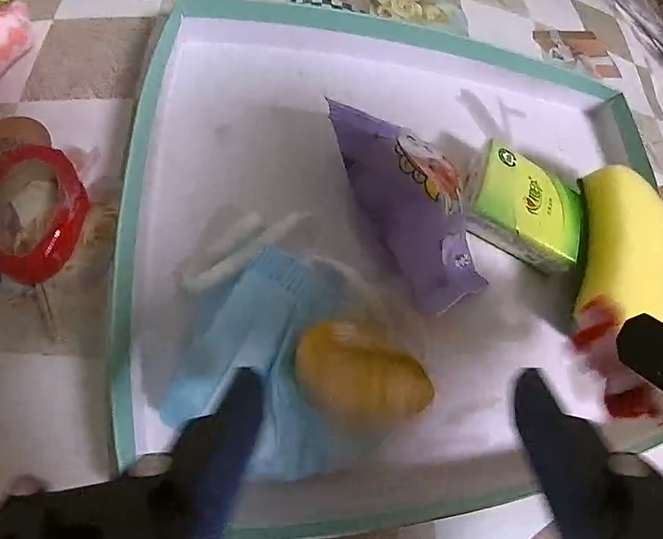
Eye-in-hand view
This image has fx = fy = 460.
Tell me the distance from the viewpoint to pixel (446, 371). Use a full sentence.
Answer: The z-distance from the camera to pixel (446, 371) is 7.6 inches.
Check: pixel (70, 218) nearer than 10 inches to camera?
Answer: yes
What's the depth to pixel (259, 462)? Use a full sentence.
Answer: Pixel (259, 462) sits 5.9 inches from the camera.
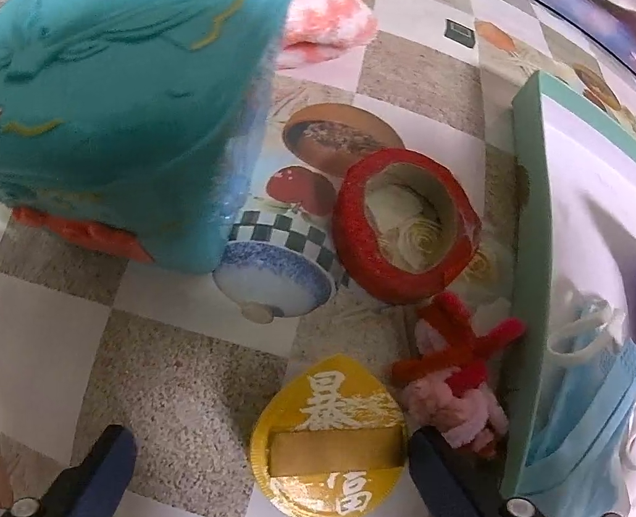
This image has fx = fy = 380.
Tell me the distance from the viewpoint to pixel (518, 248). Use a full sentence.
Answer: The z-distance from the camera to pixel (518, 248) is 5.8 inches.
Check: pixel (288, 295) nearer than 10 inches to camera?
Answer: yes
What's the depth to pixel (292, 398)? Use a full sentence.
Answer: Pixel (292, 398) sits 4.0 inches from the camera.
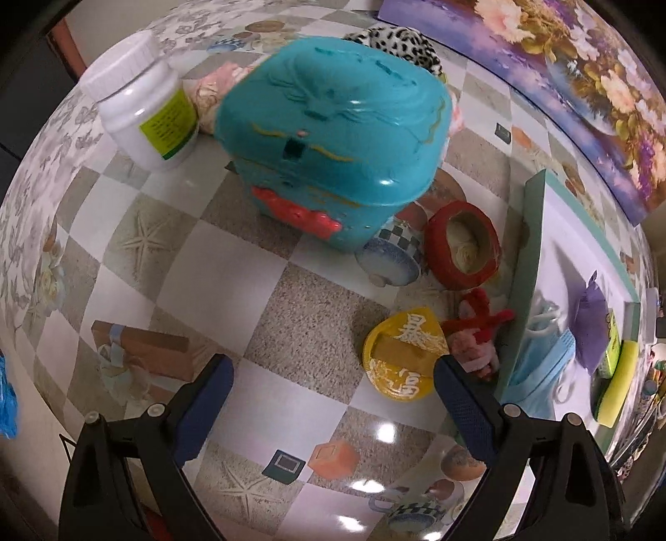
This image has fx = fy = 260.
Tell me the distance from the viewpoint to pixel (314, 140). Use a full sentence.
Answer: The z-distance from the camera to pixel (314, 140) is 2.5 inches.
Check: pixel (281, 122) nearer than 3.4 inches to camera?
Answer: yes
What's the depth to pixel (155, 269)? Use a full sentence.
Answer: Pixel (155, 269) sits 5.4 inches from the camera.
